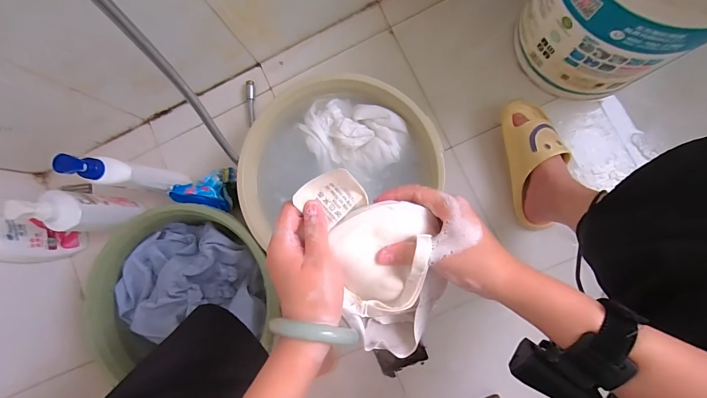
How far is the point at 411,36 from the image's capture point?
0.73 metres

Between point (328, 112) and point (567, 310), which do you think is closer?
point (567, 310)

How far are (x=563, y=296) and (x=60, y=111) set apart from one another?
940 millimetres

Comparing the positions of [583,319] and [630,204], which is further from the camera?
[630,204]

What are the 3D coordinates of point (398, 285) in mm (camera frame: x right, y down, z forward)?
(42, 80, 309)

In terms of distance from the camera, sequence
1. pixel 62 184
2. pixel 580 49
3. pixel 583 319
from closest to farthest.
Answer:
pixel 583 319, pixel 580 49, pixel 62 184

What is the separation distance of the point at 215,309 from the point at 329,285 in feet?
0.75

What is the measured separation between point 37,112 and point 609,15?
1041mm

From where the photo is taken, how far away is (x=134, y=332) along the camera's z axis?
64.7cm

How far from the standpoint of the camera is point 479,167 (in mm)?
705

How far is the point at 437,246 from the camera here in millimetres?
283

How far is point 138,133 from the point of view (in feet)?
2.68

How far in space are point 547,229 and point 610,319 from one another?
472 millimetres

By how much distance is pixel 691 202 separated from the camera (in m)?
0.37

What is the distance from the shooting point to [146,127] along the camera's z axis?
802 mm

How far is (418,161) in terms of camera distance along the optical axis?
597 millimetres

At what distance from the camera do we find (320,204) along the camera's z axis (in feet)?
0.97

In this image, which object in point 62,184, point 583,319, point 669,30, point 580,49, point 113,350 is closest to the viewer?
point 583,319

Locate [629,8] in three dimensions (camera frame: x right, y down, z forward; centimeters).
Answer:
(34.2, -23.6, 41.4)

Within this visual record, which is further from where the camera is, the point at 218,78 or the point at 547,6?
the point at 218,78

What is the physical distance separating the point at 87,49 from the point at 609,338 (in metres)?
0.94

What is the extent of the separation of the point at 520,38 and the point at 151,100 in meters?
0.84

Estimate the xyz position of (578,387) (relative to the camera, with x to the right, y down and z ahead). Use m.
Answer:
(0.178, 0.149, 0.264)
